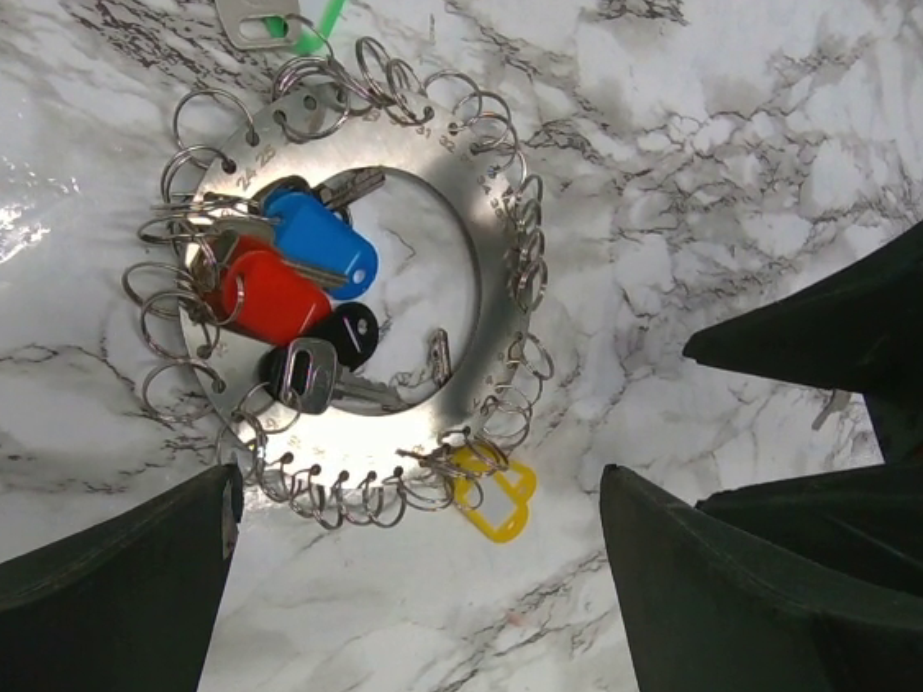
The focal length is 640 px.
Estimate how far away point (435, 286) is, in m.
0.246
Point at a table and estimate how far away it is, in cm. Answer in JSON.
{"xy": [704, 195], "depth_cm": 33.3}
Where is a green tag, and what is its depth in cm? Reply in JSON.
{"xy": [322, 23], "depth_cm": 20.5}
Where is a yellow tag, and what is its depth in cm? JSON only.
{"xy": [494, 499], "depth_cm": 27.3}
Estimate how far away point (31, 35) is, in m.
0.165
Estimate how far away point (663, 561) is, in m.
0.109
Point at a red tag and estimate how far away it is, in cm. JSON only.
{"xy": [269, 300], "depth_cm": 19.2}
